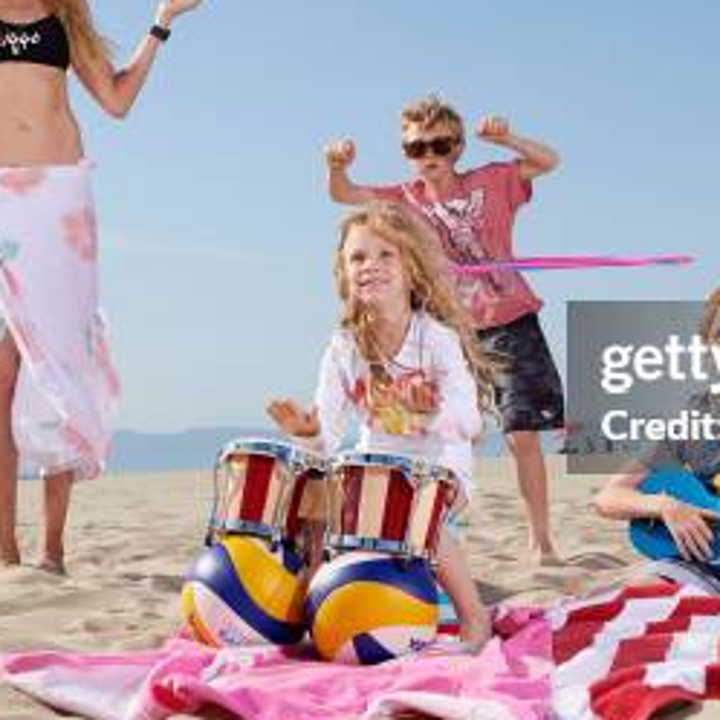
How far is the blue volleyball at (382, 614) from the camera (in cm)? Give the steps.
Endpoints: (305, 608), (441, 608)
Physical size ~ 32.7 cm
Apparent size = 441 - 305 = 136 px
Focal length ~ 1560 px
Distance from the camera = focal length * physical size / apparent size = 1560 * 32.7 / 136 = 375.1 cm
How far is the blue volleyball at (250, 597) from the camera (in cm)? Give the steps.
Endpoints: (182, 590), (305, 590)
Physical size ~ 31.0 cm
Apparent size = 305 - 182 = 123 px
Distance from the camera = focal length * physical size / apparent size = 1560 * 31.0 / 123 = 393.2 cm
